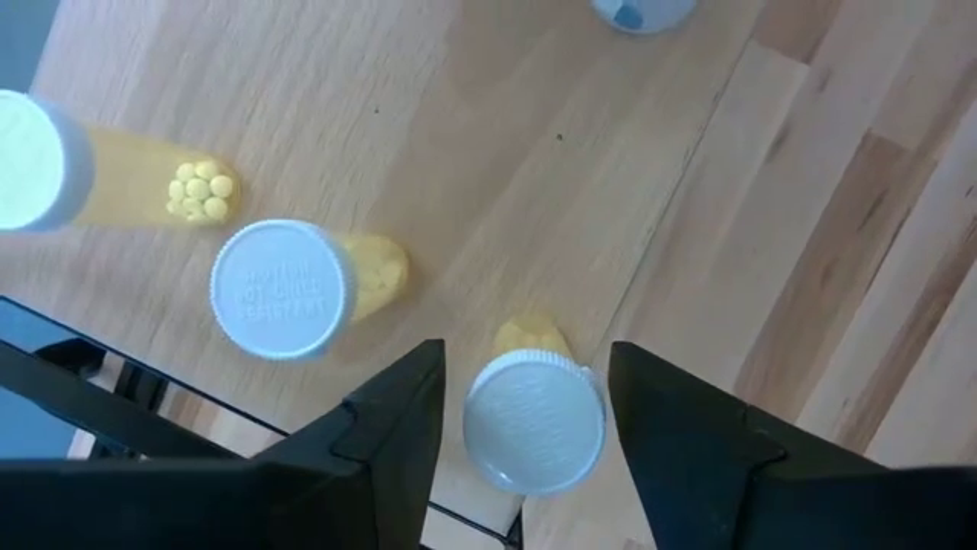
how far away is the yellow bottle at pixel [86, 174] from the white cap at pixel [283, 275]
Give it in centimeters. about 4.7 cm
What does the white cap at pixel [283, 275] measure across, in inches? about 1.1 in
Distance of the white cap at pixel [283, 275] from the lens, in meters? about 0.091 m
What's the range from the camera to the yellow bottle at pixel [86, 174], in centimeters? about 9.7 cm
